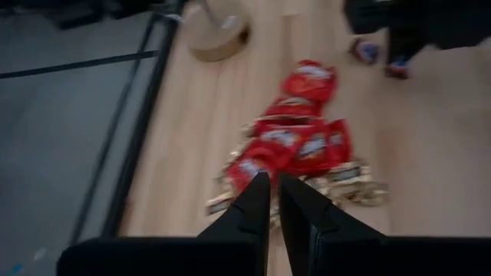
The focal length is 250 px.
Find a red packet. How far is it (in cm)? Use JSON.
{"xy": [309, 83], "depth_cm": 39.0}
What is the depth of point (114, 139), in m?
1.659
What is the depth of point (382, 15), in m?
0.270
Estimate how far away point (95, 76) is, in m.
2.022
